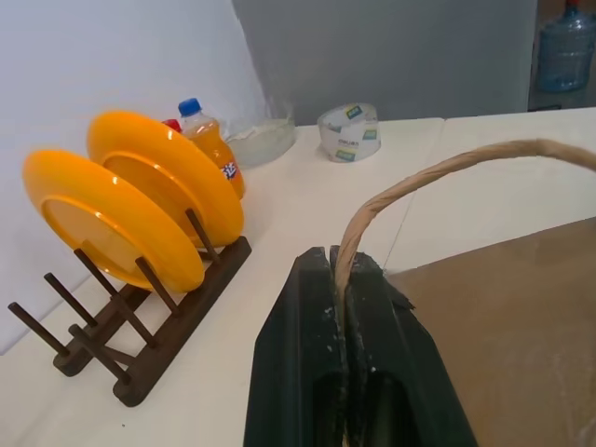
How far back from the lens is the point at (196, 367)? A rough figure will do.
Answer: 34 centimeters
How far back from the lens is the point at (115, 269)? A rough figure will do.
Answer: 39 centimeters
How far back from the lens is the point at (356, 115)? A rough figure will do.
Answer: 59 centimeters
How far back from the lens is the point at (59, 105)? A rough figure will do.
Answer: 46 centimeters
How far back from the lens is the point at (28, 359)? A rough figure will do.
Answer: 41 centimeters
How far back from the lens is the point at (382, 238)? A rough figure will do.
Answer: 40 centimeters
